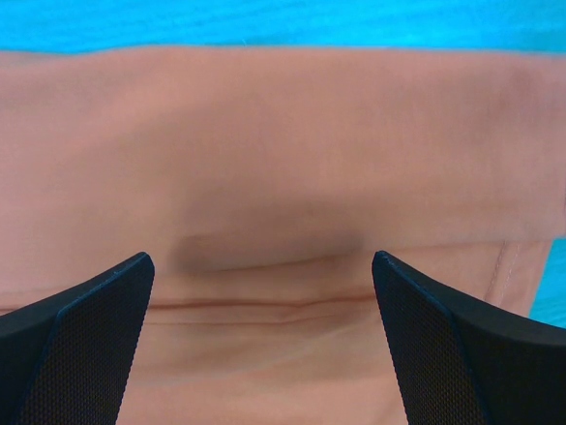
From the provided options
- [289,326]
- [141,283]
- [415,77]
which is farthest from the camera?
[289,326]

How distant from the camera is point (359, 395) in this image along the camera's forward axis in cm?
19.1

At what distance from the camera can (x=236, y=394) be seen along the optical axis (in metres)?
0.191

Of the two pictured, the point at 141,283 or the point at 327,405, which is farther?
the point at 327,405

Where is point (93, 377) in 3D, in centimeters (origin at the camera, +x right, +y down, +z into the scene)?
(-5.1, 4.4, 10.0)

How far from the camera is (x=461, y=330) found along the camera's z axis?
0.079 m

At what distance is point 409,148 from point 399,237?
0.130 ft

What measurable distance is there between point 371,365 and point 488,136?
119mm

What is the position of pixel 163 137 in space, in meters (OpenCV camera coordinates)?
(-0.052, -0.032, 0.164)

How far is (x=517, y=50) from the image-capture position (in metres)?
0.155

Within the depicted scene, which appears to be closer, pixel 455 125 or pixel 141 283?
pixel 141 283

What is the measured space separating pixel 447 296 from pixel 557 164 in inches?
4.36

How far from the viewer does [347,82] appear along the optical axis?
0.519ft

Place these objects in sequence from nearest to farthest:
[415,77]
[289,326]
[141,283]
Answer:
[141,283], [415,77], [289,326]

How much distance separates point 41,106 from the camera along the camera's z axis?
162 mm

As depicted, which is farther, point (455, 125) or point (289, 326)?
point (289, 326)

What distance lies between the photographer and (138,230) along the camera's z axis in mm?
173

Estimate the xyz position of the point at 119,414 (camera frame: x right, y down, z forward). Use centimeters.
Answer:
(-8.5, 10.6, 19.5)

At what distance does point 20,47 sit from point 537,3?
21.3cm

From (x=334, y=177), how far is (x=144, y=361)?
13.0 centimetres

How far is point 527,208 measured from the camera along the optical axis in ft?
0.554

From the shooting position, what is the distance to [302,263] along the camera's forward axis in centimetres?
17.5

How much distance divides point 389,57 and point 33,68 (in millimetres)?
151
